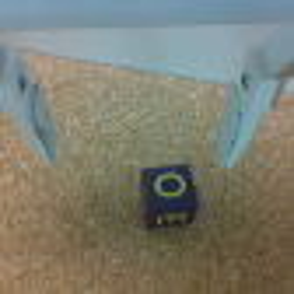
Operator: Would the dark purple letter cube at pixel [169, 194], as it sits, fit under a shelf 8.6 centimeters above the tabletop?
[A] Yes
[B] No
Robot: [A] Yes
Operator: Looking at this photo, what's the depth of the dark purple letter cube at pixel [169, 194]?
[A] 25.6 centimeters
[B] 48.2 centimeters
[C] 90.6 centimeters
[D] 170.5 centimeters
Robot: [A] 25.6 centimeters
